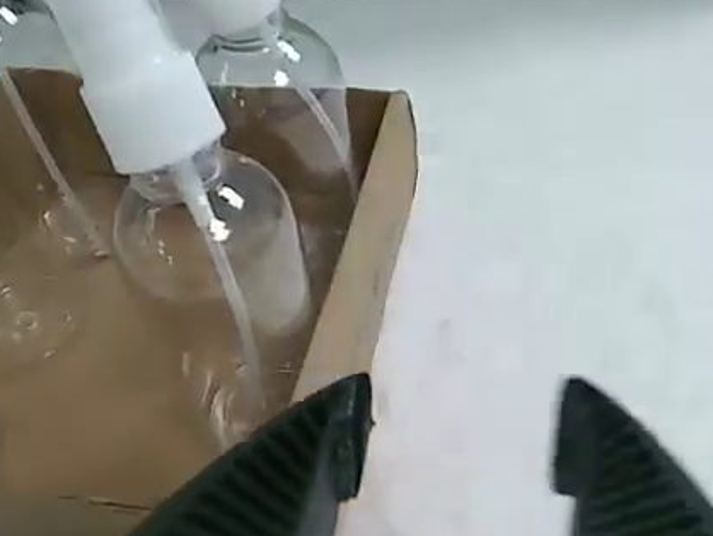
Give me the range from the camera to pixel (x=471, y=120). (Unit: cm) 32.7 centimeters
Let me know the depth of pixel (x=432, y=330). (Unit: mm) 259 millimeters
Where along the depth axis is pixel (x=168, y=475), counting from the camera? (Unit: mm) 231 millimeters
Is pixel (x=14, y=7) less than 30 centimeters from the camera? yep
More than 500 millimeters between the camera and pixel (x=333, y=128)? nope
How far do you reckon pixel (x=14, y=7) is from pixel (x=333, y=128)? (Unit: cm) 10.0 centimeters
